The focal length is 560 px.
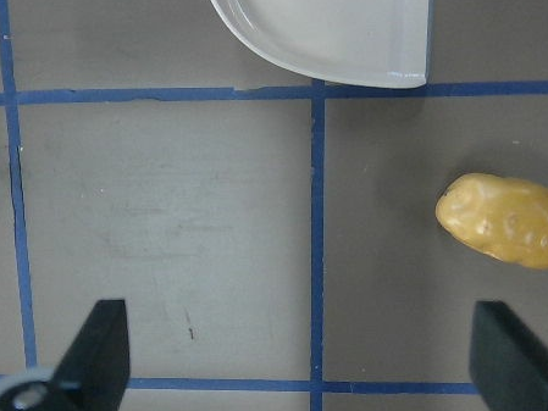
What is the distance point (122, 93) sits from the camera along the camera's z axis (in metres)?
0.47

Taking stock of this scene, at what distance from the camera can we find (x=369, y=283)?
0.50 metres

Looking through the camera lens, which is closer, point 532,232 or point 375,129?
point 532,232

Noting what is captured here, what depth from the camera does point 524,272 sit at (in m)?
0.49

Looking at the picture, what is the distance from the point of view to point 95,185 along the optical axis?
0.49 metres

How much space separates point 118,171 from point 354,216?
8.15 inches

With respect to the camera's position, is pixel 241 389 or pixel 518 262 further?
pixel 241 389

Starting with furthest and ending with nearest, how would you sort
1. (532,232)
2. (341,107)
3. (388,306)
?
(388,306) > (341,107) > (532,232)

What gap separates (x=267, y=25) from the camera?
0.45 m

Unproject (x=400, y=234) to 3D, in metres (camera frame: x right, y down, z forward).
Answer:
(0.109, 0.025, 0.490)

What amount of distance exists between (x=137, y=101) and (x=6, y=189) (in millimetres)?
141

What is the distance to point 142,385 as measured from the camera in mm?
519

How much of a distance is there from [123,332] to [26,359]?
433 mm

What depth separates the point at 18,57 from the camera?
46.9 centimetres

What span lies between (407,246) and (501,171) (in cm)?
10.0

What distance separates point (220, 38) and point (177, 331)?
260 mm

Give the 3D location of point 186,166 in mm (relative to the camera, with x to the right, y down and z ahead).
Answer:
(-76, -34, 482)

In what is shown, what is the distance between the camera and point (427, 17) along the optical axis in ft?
1.48

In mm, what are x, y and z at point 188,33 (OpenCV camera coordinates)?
(-71, -143, 463)

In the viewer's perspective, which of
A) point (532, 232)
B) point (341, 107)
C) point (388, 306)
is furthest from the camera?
point (388, 306)

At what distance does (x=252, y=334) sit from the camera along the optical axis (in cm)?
50.9

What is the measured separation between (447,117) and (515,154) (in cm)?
6.5

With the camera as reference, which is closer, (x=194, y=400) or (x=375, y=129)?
(x=375, y=129)
